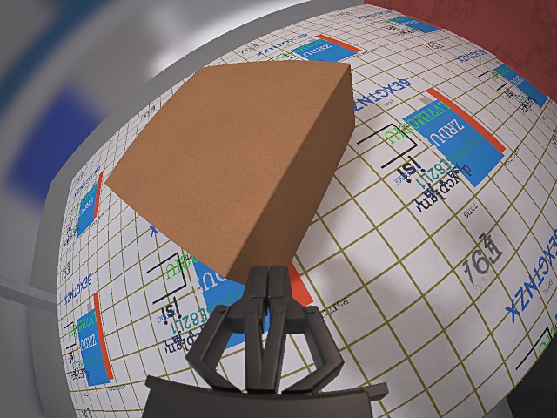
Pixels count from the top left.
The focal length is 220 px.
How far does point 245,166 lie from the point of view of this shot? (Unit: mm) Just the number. 154
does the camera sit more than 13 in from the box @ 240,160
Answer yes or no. no
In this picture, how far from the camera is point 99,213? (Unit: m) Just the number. 0.359
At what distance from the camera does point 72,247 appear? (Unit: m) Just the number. 0.352
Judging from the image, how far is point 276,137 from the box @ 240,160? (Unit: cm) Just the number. 3.1
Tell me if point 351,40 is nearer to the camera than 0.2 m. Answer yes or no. no
